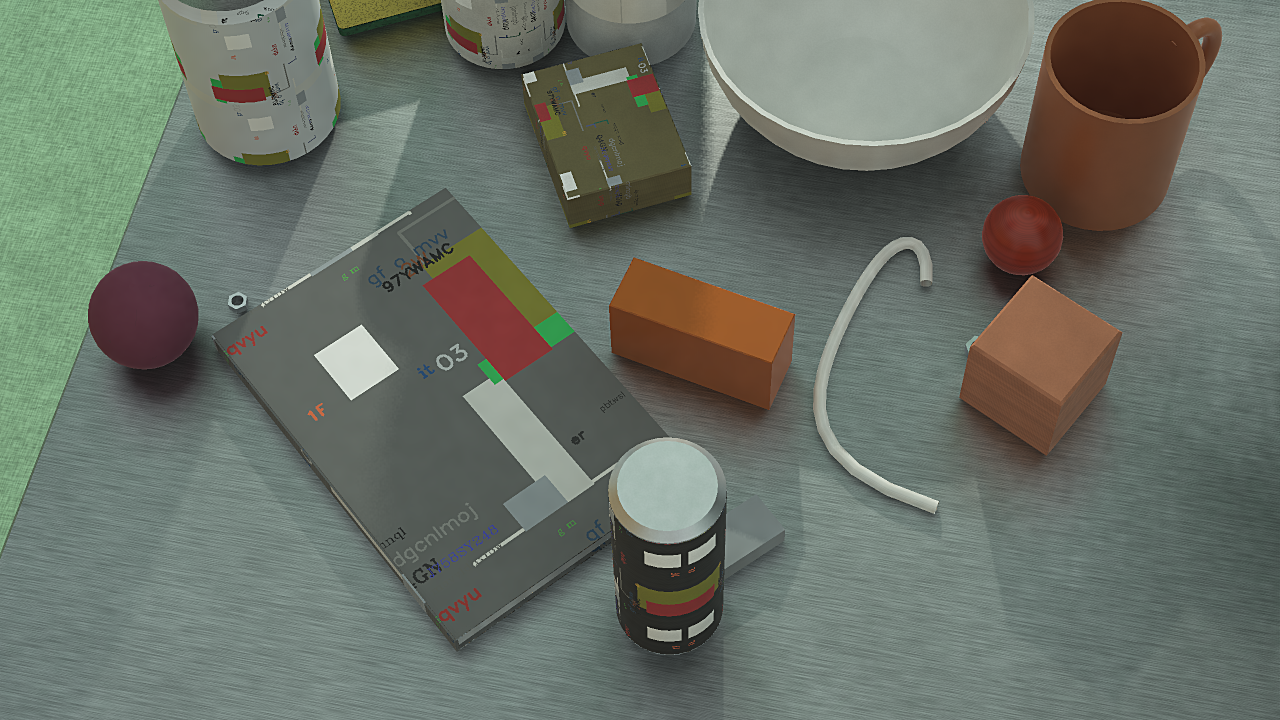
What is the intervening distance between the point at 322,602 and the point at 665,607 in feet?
0.607

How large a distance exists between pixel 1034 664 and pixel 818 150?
0.951 feet

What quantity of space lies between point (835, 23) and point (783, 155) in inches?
3.71

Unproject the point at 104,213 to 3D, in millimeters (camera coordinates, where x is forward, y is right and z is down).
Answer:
(2192, -531, -145)

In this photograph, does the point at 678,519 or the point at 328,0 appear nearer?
the point at 678,519

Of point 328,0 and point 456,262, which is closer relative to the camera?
point 456,262

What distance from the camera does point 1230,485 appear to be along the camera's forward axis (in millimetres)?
1128

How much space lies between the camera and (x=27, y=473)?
6.712ft

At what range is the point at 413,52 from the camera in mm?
1280

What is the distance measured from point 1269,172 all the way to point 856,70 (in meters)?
0.236

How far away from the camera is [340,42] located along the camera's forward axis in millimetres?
1285

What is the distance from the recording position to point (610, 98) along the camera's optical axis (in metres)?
1.225

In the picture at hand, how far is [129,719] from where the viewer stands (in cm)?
107.5

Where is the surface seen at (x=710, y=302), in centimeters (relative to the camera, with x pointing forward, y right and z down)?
(113.3, 3.6, -2.9)

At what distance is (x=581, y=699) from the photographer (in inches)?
42.37

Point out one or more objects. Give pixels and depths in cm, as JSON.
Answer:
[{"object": "book", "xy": [444, 412], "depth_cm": 114.3}, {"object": "mug", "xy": [1115, 81], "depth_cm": 122.1}]

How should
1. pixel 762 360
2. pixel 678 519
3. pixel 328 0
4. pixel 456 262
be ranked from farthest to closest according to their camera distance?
pixel 328 0, pixel 456 262, pixel 762 360, pixel 678 519

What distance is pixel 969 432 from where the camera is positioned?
1.147 meters
